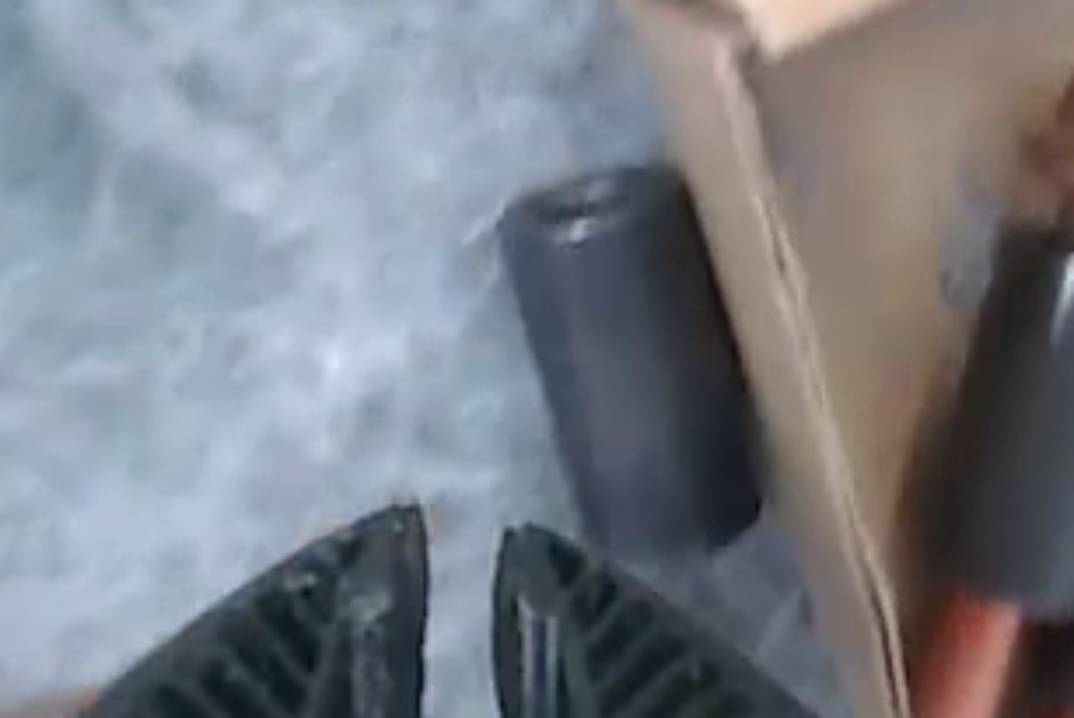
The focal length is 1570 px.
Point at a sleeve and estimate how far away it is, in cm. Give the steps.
Position in the image: (634, 362)
Edges: (582, 175), (693, 555)
Span in pixels = √((693 - 582)² + (555 - 175)²) = 396 px
True span ≈ 3.5 cm
Depth = focal length · true span / span in pixels = 1570 · 3.5 / 396 = 13.9 cm
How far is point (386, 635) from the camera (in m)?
0.107
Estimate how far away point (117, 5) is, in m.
0.132
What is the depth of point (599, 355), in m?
0.137
